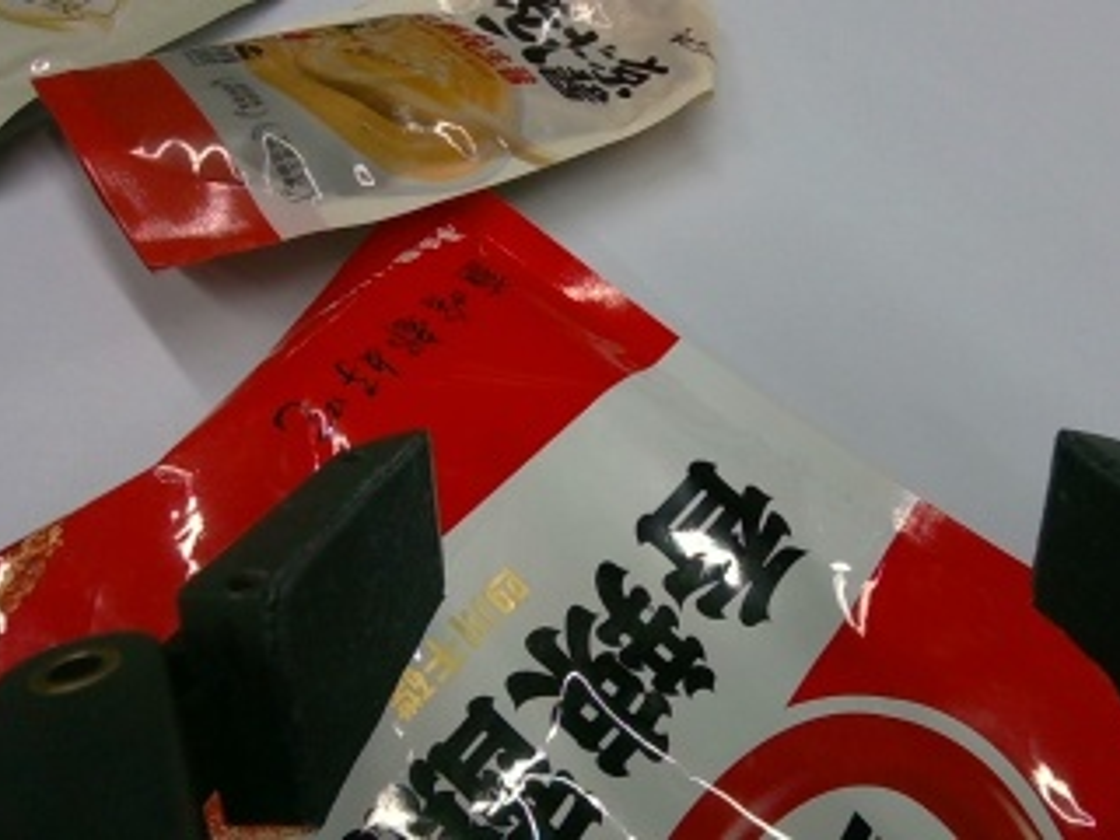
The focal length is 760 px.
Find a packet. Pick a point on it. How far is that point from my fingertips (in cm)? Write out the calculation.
Where the fingertips would meet: at (734, 463), depth ≈ 11.2 cm
Packet: at (260, 141), depth ≈ 14.4 cm
Forward = object depth - fingertip depth = 14.4 - 11.2 = 3.2 cm
Right of the fingertips ≈ -8.8 cm
Down from the fingertips ≈ -5.9 cm
Total distance = √(forward² + right² + down²) = √(3.2² + (-8.8)² + (-5.9)²) = 11.1 cm
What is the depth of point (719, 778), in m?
0.113
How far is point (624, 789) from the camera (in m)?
0.110
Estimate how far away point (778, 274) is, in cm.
18.0
